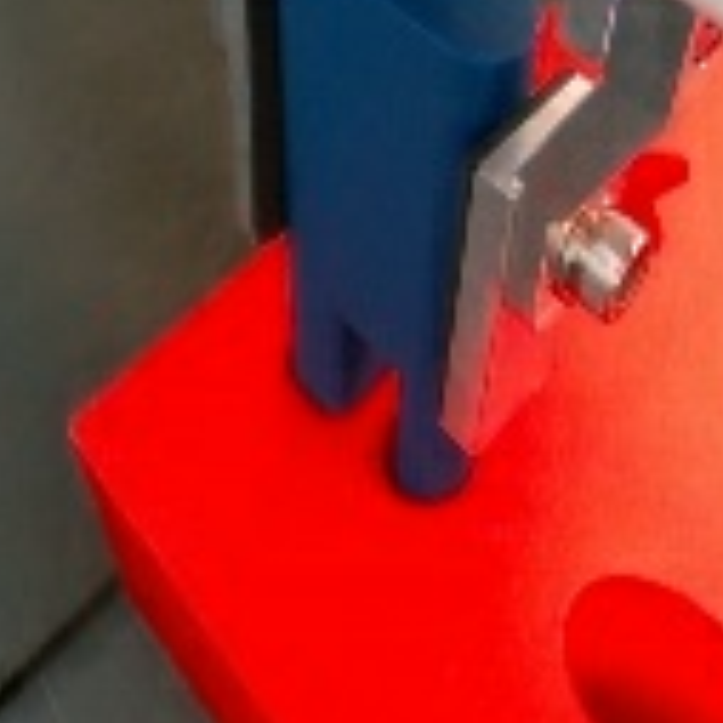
* **point (x=321, y=139) depth value:** 13.5 cm
* **lens-to-point (x=76, y=651) distance:** 20.7 cm
* **point (x=708, y=441) distance from point (x=111, y=520):** 11.9 cm
* **dist point (x=82, y=577) to point (x=321, y=139):** 11.2 cm
